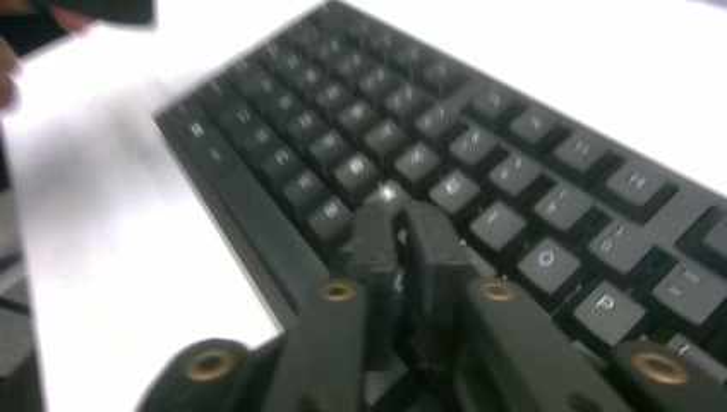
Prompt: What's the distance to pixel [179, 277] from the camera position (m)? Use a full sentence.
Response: The camera sees pixel [179, 277] at a depth of 0.16 meters.

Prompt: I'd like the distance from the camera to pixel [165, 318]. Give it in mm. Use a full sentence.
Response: From the lens, pixel [165, 318] is about 150 millimeters away.

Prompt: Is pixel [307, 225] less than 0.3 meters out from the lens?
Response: Yes

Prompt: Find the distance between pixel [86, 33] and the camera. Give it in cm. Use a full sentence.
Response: The distance from the camera to pixel [86, 33] is 30 centimeters.

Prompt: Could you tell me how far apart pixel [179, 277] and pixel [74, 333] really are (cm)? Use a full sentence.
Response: Pixel [74, 333] lies at a distance from pixel [179, 277] of about 5 centimeters.

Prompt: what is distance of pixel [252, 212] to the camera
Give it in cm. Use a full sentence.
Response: The estimated depth of pixel [252, 212] from the camera is 15 centimeters.

